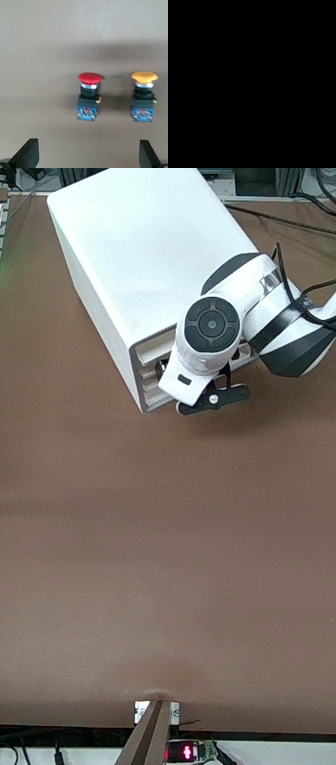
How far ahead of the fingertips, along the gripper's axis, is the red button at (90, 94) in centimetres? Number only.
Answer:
12.7
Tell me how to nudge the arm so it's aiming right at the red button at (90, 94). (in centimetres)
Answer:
left: 0.7 and up: 2.4
